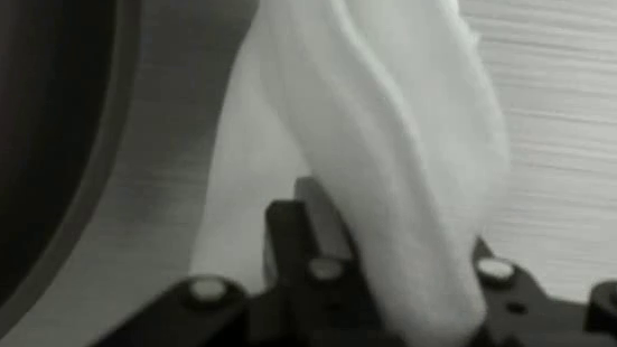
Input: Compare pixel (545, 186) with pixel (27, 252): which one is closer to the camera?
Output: Should be pixel (27, 252).
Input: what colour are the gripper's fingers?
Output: black or very dark grey
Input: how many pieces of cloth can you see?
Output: there's one piece of cloth.
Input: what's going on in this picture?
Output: a dark robot gripper is holding a pale, folded piece of soft cloth over a brushed, metallic-looking surface, with a dark curved object at the left edge.
